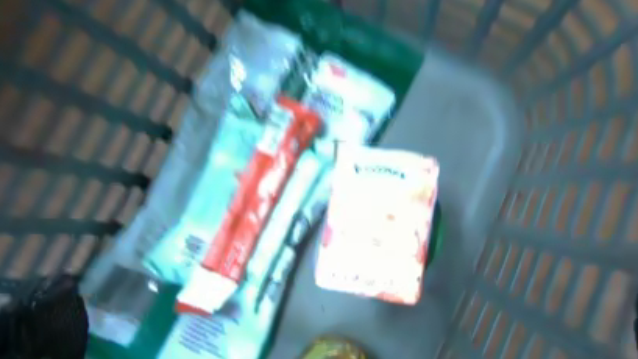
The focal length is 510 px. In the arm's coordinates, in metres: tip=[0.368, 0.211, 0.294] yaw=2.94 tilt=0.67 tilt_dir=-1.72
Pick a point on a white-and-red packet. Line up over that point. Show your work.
White-and-red packet: pixel (375, 223)
Where the gripper would land: (384, 262)
Gap right in the picture: about -0.005 m
Gap up in the picture: about 0.018 m
Picture right, in the arm's axes = (cos(yaw), sin(yaw)) = (cos(2.94), sin(2.94)) = (-0.980, 0.200)
Picture up, in the arm's axes = (-sin(yaw), cos(yaw)) = (-0.200, -0.980)
Move = gap right * picture right + gap up * picture up = -0.005 * (-0.980, 0.200) + 0.018 * (-0.200, -0.980) = (0.001, -0.019) m
New position = tip + move = (0.368, 0.211) + (0.001, -0.019) = (0.369, 0.192) m
Distance to move = sqrt(0.001^2 + (-0.019)^2) = 0.019 m
Lined up already (within 0.02 m)? 0.019 < 0.02, so yes
